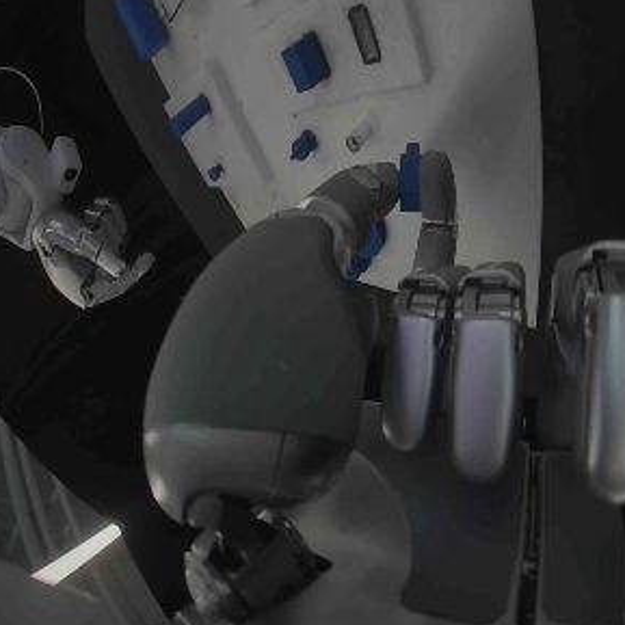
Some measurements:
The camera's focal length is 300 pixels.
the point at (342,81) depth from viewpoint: 14 centimetres
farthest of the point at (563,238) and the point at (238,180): the point at (238,180)
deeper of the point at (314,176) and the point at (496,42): the point at (314,176)
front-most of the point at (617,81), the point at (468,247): the point at (617,81)
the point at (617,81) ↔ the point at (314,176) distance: 22 centimetres
